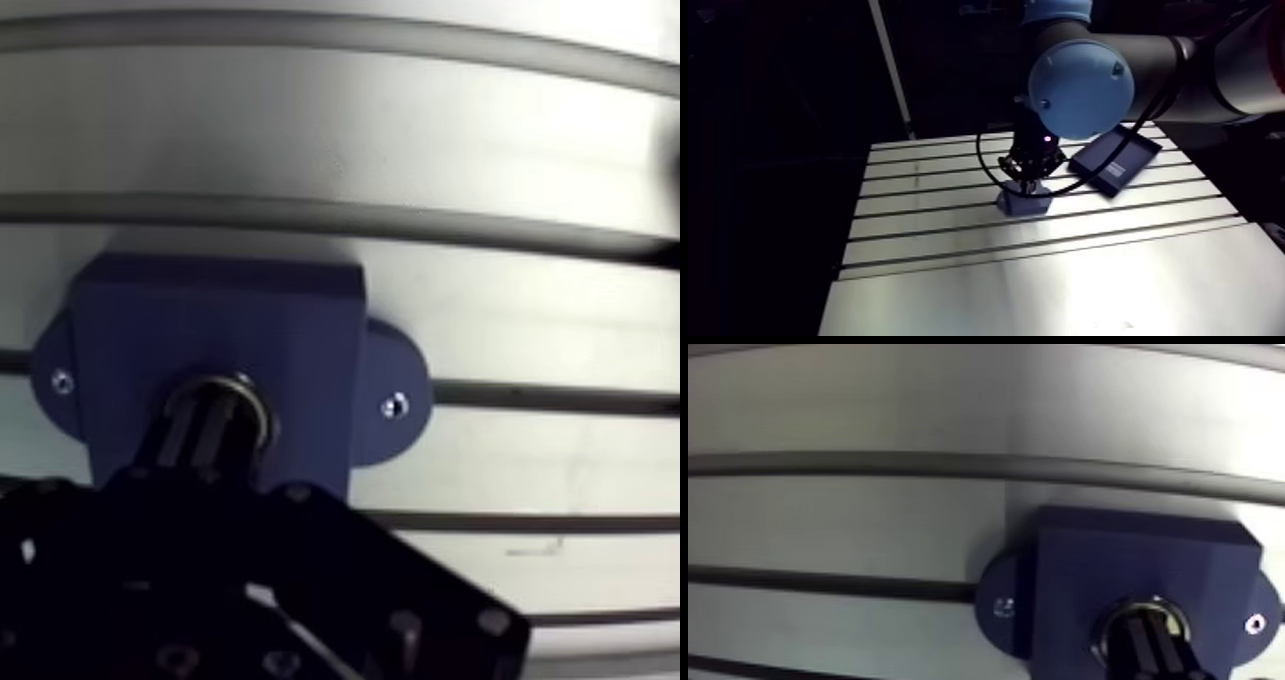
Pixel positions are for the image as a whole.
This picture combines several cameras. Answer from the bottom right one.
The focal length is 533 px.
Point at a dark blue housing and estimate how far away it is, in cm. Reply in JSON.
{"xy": [1070, 581], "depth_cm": 17.3}
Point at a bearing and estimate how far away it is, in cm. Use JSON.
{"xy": [1115, 618], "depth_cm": 17.6}
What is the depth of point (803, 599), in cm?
20.6
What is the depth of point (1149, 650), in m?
0.154
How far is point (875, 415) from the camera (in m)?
0.172
